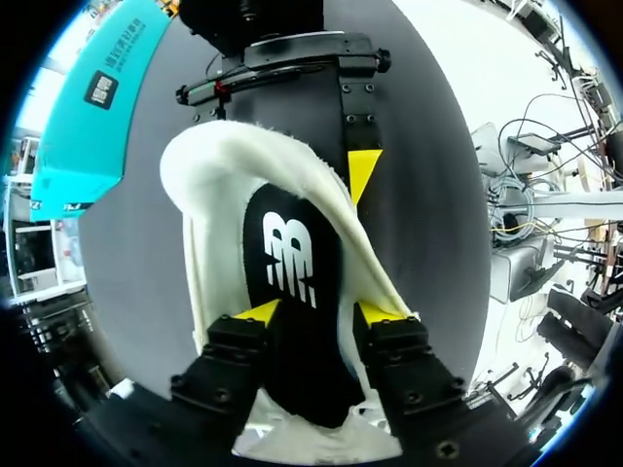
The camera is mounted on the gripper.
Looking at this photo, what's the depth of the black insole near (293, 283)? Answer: about 4.6 inches
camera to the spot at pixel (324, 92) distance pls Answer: about 6.0 inches
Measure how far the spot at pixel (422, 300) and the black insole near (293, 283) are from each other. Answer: about 4.5 inches
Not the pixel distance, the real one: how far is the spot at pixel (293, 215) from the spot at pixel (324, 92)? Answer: about 4.7 inches
